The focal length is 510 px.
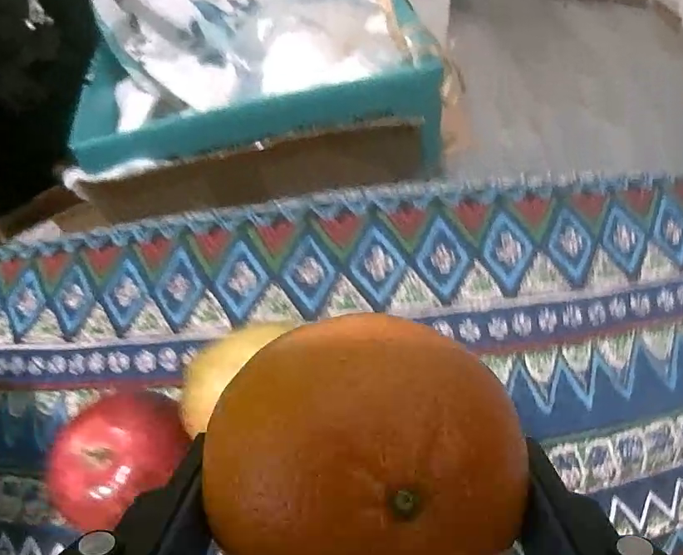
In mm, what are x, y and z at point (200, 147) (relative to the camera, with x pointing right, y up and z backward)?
(-127, 118, -440)

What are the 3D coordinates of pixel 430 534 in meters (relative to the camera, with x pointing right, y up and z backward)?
(0.014, -0.041, -0.074)

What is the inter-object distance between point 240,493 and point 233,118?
392 millimetres

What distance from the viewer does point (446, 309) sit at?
0.262 metres

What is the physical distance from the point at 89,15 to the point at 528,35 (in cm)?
110.3

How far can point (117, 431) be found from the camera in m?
0.183

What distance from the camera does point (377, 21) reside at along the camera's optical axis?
41.4 centimetres

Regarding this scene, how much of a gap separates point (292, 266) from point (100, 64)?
1.336ft

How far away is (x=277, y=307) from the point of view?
0.269m

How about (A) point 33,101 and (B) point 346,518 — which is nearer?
(B) point 346,518

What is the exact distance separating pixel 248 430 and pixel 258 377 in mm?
10

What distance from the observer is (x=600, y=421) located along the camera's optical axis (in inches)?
8.67

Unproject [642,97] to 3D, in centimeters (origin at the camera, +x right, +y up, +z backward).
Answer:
(70.2, 44.0, -101.0)

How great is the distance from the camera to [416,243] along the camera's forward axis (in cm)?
27.4

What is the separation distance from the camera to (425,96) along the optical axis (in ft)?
1.460

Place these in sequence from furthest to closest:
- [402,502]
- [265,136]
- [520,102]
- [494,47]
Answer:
1. [494,47]
2. [520,102]
3. [265,136]
4. [402,502]

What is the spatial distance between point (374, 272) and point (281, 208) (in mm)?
67

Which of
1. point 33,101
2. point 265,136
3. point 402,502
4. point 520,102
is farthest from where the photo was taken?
point 520,102

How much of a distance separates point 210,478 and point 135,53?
0.492 m

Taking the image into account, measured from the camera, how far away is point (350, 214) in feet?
0.930

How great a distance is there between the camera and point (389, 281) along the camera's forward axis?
0.884ft

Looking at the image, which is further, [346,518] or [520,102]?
[520,102]
